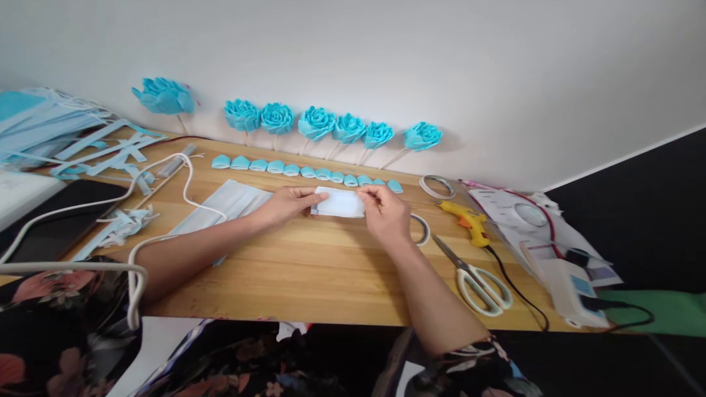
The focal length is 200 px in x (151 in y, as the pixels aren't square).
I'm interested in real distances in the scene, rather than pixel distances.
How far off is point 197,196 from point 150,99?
199 mm

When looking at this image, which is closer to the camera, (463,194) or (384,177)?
(384,177)

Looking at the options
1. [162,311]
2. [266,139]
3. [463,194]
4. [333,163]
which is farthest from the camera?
[463,194]

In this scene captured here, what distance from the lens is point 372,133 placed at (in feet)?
1.243

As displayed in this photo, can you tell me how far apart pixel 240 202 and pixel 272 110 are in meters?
0.218

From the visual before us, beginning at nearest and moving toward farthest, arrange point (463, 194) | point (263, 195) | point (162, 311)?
1. point (162, 311)
2. point (263, 195)
3. point (463, 194)

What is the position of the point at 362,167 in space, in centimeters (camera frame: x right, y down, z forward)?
(2.1, -10.1, 50.6)

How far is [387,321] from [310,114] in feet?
1.404

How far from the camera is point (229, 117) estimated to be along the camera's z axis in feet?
0.980

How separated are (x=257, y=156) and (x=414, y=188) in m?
0.376

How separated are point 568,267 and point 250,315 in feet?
1.895

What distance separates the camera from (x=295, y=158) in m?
0.440

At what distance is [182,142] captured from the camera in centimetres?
34.1

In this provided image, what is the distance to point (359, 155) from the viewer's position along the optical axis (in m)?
0.472

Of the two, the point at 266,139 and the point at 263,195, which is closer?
the point at 263,195

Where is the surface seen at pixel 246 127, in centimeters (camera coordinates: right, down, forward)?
(-18.7, -16.5, 32.4)

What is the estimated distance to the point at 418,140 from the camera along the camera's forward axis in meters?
0.391

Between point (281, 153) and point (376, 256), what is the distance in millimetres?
338

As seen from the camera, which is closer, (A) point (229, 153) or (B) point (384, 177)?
(A) point (229, 153)

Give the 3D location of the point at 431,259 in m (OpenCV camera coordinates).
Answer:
(0.139, 0.148, 0.410)

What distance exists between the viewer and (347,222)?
1.240 ft

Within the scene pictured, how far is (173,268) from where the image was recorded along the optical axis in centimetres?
20.6

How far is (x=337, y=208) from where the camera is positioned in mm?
319
